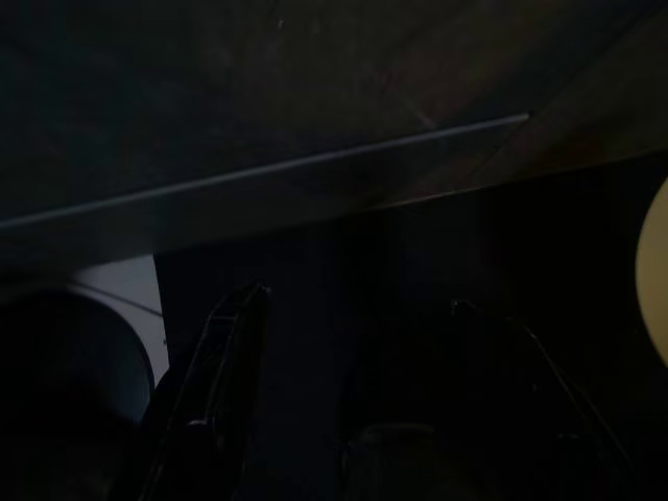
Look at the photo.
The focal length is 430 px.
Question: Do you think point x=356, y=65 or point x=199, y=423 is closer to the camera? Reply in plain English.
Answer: Point x=199, y=423 is nearer.

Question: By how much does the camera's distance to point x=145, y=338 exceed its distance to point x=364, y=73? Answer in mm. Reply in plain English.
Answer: My estimate is 409 mm.

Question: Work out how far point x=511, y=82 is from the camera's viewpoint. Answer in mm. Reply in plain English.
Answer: 260 mm from the camera.

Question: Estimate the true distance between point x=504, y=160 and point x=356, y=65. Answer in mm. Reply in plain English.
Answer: Looks like 306 mm.

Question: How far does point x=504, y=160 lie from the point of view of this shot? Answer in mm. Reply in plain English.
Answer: The camera is 461 mm from point x=504, y=160.

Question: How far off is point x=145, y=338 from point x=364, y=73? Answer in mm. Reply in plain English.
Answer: They're about 556 mm apart.

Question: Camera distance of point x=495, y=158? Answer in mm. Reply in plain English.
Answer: 446 mm from the camera.

